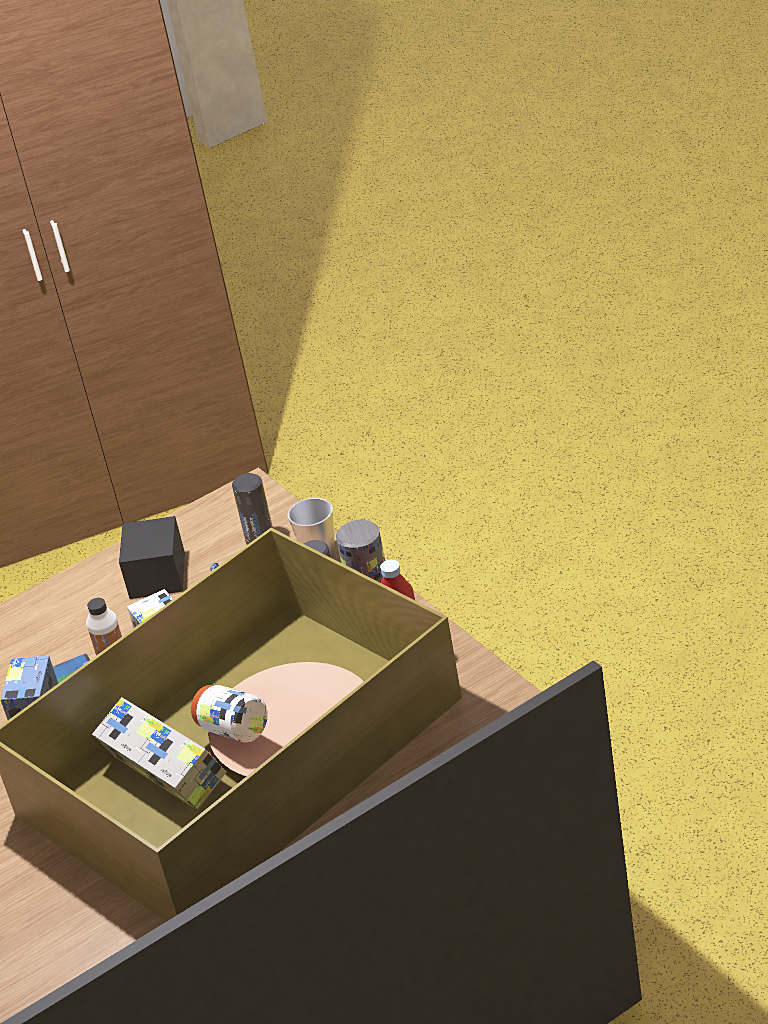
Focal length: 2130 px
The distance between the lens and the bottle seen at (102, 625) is 3.5 m.
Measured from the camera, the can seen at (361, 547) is 3.5 m away.
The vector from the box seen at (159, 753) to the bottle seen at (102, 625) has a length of 0.3 m.
